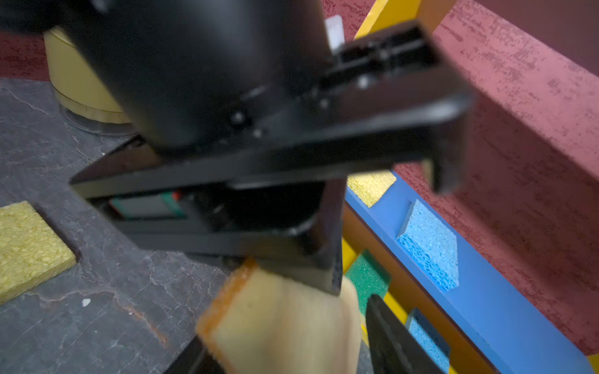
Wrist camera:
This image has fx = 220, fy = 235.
The surface at [462, 315] lies at roughly 24.5 centimetres from the camera.
Between the surface at [491, 143] and the surface at [449, 292], the more distant from the lens is the surface at [491, 143].
The surface at [540, 152] appears at a camera distance of 41.6 centimetres.
Between the surface at [53, 254] and the surface at [59, 125], the one that lies farther from the camera is the surface at [59, 125].
The z-distance from the camera to the surface at [59, 251] is 20.4 centimetres.
Going straight from the surface at [53, 254] to the surface at [491, 143] covers 68.4 centimetres.
